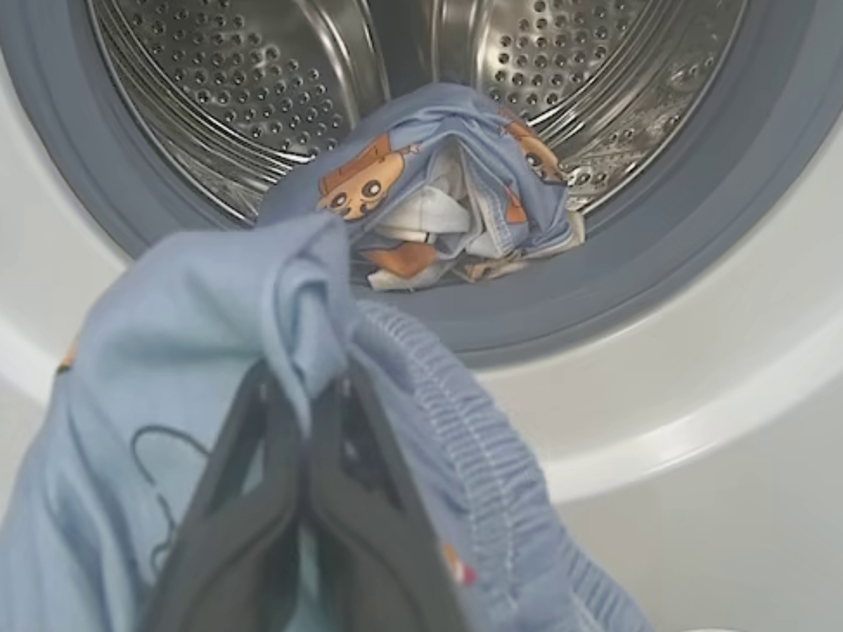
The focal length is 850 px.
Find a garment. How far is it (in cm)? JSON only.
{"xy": [440, 182], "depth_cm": 40.3}
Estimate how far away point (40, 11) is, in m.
0.319
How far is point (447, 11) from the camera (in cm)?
65.7
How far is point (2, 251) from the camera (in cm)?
37.1
